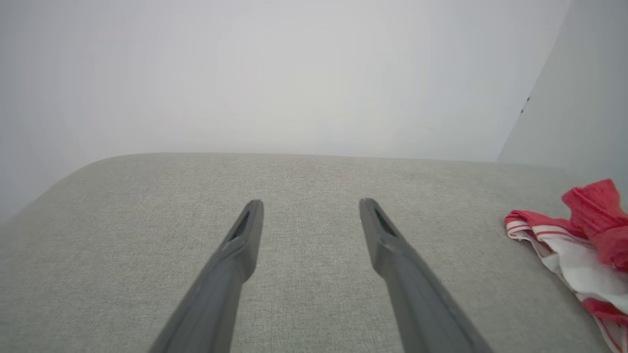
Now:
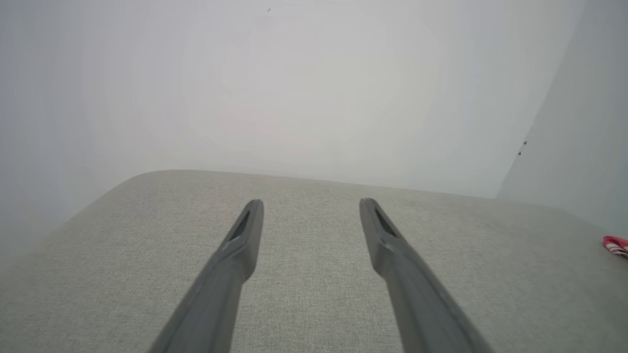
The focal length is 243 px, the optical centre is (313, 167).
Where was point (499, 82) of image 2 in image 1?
[503, 29]
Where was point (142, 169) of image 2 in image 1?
[100, 156]
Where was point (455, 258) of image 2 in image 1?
[470, 241]
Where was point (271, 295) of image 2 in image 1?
[240, 319]
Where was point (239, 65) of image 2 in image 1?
[195, 20]
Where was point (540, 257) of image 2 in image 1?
hidden
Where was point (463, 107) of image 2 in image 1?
[464, 61]
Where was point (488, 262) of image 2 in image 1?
[508, 243]
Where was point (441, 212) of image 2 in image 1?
[446, 183]
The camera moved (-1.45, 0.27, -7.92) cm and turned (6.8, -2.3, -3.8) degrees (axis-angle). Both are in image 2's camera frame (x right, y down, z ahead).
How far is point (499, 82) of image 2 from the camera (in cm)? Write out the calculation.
Match in image 1: (503, 29)
Lens distortion: too large to triangulate
Depth ≈ 66.8 cm
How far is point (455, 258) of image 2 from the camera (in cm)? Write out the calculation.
Match in image 1: (470, 241)
Lens distortion: small
With the camera's turn undone = (470, 241) rotated by (-6.8, 2.3, 3.8) degrees = (486, 288)
Parallax in x = 486 - 455 = 31 px
Pixels from centre = 486 - 313 = 173 px
Depth = (focal length × move right - pixels from centre × move ahead) / parallax = (243 × (-1.45) - 173 × (-7.92)) / 31 = (-352.35 - (-1370.16)) / 31 = 1017.81 / 31 = 32.8 cm
